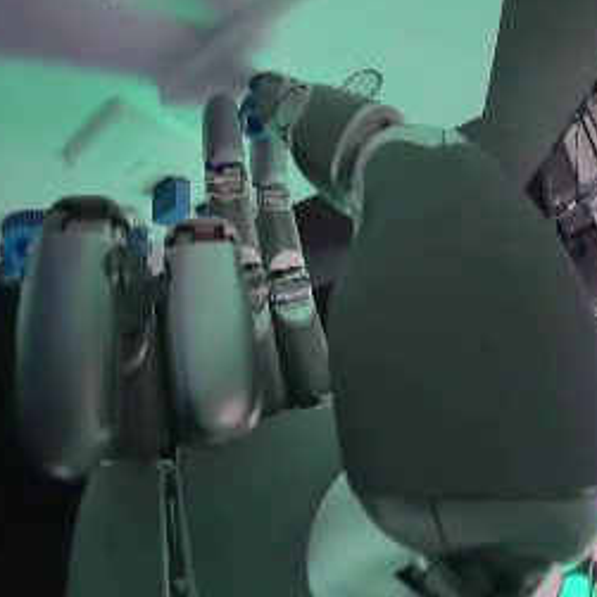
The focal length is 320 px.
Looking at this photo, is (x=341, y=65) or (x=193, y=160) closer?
(x=341, y=65)

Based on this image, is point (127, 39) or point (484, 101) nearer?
point (127, 39)

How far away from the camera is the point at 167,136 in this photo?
5.65 inches

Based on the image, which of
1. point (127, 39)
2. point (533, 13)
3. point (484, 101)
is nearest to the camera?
point (127, 39)

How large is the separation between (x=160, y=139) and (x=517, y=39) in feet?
0.69

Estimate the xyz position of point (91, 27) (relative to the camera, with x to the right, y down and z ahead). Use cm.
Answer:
(-7.7, -7.1, 8.3)

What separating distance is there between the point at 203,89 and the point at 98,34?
1.86 inches

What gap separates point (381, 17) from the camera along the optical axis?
0.349 feet

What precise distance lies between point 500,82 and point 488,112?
0.04m

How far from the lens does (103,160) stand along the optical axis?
0.14 m

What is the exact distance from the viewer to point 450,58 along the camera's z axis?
140mm

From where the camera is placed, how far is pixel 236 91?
0.415ft

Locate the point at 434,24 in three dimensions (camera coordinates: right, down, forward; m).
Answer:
(0.063, -0.101, 0.116)

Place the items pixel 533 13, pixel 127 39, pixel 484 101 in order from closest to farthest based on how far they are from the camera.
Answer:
pixel 127 39 → pixel 533 13 → pixel 484 101

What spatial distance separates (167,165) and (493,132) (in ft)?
0.89

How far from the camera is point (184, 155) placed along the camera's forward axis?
16.0 cm

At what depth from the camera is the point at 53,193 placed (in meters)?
0.16

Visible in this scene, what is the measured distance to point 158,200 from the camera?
17.4cm

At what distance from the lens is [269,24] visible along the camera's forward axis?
0.10 metres

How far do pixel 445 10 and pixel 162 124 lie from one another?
0.465 feet

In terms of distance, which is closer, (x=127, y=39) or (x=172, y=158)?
(x=127, y=39)

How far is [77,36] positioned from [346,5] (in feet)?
0.33

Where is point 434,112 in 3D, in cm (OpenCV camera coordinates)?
(9.1, -9.8, 18.6)
